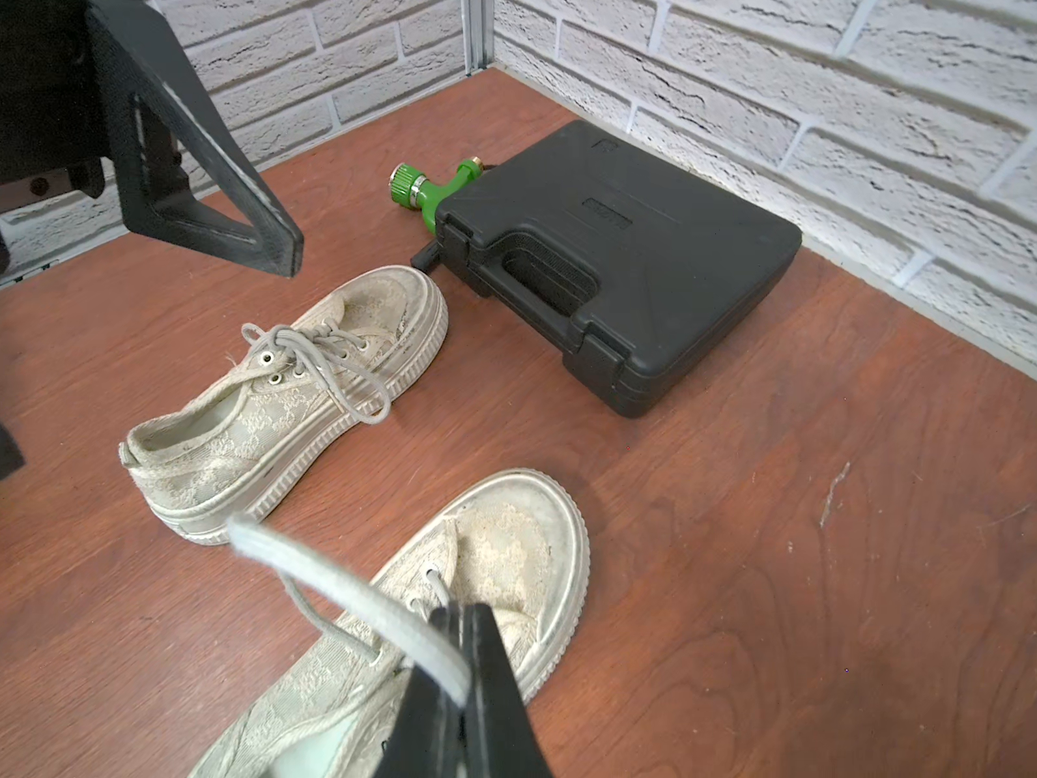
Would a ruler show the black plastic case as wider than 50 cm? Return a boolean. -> false
